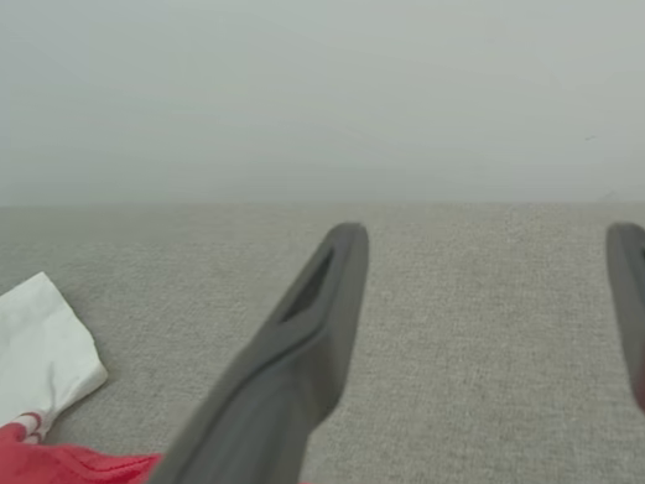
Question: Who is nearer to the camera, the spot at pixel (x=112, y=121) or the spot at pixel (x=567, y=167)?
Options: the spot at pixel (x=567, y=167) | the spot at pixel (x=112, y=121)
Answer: the spot at pixel (x=567, y=167)

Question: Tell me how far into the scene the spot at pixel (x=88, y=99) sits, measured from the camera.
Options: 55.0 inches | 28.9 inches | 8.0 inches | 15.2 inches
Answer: 28.9 inches

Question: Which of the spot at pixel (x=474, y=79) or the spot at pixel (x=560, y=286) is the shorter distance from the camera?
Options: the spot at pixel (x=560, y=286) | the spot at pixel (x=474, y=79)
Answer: the spot at pixel (x=560, y=286)

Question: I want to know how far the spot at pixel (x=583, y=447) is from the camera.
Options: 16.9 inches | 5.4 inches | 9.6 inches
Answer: 9.6 inches

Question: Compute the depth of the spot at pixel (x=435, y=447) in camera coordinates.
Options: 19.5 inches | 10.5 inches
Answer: 10.5 inches

